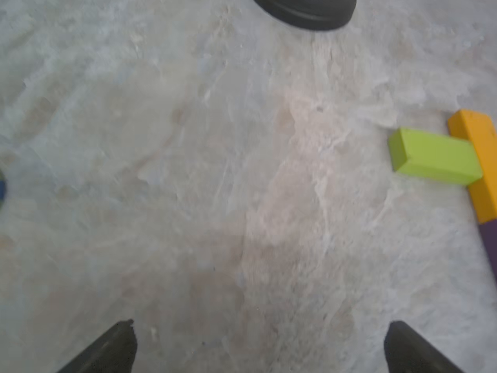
Query: Tell me the horizontal and vertical moves to align the end effector with the lime green block at pixel (425, 154).
(a) left 11.7cm and up 1.9cm
(b) right 11.7cm and up 1.9cm
Result: b
Query: Is the yellow block at pixel (496, 194) beyond where the jaws end up after a 20cm advance along their pointing direction?
(a) No
(b) Yes
Result: a
Query: Determine the axial distance between the fingertips and the lime green block at pixel (425, 154).
(a) 11.2cm
(b) 6.8cm
Result: a
Query: Identify whether the yellow block at pixel (496, 194) is left or right of the gripper in the image.
(a) left
(b) right
Result: b
